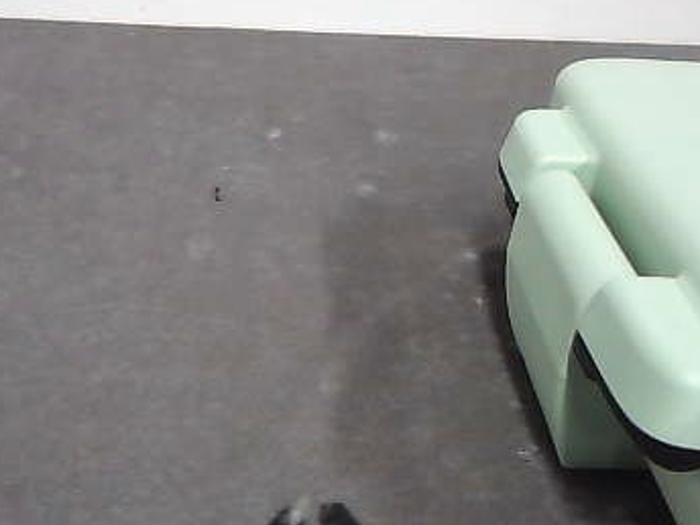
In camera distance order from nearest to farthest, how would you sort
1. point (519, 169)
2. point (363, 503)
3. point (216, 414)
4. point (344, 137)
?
point (363, 503)
point (216, 414)
point (519, 169)
point (344, 137)

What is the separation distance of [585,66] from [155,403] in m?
0.218

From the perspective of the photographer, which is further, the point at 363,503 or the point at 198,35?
the point at 198,35

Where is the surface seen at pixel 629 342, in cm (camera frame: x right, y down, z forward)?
(7.1, 2.1, 23.9)

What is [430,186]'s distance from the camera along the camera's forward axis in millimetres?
482

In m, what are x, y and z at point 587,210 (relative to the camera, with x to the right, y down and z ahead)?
(0.077, -0.017, 0.304)

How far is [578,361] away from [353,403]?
8.6 cm

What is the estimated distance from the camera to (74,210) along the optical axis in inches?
17.04

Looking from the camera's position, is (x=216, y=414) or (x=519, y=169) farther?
(x=519, y=169)

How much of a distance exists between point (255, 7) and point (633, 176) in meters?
0.450

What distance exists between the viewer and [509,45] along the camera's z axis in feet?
2.276

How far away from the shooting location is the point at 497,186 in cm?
48.7

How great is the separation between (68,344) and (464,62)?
0.402 m

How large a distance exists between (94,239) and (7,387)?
0.107m

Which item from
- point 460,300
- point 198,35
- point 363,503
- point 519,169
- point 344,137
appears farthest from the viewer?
point 198,35

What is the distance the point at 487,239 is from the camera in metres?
0.436

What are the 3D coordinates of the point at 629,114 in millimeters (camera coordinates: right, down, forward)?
(100, -53, 341)

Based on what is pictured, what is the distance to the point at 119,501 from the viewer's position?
0.905 ft

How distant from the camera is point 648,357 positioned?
231 millimetres

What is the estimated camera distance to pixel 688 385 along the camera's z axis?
22.0cm

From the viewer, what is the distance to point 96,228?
0.420 m

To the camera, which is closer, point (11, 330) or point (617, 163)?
point (617, 163)

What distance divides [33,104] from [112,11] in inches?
6.65
